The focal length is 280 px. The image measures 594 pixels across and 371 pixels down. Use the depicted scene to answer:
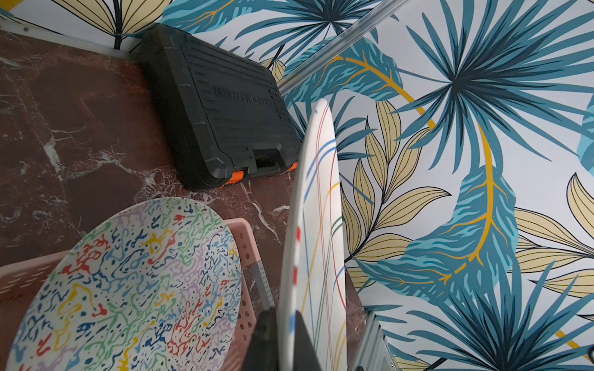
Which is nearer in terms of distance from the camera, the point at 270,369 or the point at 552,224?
the point at 270,369

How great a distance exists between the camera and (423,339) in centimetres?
85.0

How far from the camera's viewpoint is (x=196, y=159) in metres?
0.423

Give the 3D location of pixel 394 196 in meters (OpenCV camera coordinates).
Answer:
(0.276, 0.027, 0.818)

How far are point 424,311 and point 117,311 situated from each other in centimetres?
81.0

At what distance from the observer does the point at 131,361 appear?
0.278 meters

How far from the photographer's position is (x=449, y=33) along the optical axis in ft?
2.306

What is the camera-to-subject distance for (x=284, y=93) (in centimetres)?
91.5

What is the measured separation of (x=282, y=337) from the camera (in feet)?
0.257

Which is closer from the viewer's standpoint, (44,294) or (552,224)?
(44,294)

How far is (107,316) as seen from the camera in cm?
25.5

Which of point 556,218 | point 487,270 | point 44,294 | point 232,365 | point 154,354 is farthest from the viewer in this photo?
point 487,270

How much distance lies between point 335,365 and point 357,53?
812mm

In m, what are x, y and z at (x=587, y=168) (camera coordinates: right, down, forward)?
(0.620, -0.038, 0.635)

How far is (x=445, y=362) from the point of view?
835 millimetres

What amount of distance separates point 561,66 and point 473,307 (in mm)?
573

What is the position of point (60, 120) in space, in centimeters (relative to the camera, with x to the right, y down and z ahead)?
(-30.1, -7.8, 32.6)

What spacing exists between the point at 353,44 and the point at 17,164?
0.799 m

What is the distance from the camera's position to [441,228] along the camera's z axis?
774 mm

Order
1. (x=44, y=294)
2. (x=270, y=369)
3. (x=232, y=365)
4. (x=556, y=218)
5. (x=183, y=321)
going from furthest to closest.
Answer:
(x=556, y=218) → (x=232, y=365) → (x=183, y=321) → (x=44, y=294) → (x=270, y=369)

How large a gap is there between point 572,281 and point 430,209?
0.311m

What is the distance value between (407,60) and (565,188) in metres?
0.448
